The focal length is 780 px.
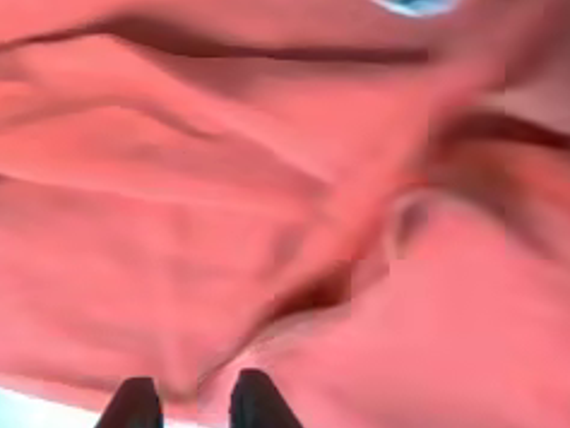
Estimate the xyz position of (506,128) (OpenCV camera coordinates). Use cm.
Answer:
(5.0, -2.0, 18.5)

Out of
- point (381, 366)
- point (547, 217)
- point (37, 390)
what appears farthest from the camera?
point (37, 390)

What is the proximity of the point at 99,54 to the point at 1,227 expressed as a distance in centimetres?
5.8

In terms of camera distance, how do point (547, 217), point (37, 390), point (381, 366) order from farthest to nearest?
point (37, 390) > point (381, 366) > point (547, 217)

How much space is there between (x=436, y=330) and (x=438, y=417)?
0.081ft

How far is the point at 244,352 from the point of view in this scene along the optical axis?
8.45 inches

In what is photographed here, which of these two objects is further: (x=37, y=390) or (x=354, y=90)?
(x=37, y=390)

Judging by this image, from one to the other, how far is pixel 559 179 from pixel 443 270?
3.3cm

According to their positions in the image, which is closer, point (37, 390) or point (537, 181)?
point (537, 181)

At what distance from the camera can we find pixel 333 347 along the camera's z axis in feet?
0.66

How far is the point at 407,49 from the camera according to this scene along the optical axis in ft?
0.64

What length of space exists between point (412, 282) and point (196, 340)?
2.60 inches

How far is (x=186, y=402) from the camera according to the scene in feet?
0.75

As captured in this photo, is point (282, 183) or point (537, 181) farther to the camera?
point (282, 183)

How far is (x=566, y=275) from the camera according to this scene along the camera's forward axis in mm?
181

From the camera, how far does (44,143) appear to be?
0.666 feet

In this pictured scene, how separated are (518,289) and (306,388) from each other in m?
0.06

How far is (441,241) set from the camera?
0.19 metres

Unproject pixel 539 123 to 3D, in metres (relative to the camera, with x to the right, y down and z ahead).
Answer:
(0.056, -0.020, 0.181)

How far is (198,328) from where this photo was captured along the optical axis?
0.727 ft

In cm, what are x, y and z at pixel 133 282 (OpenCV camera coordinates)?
(-4.3, 1.9, 21.7)

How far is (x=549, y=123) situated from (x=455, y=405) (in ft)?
0.24

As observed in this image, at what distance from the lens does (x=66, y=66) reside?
0.20 m
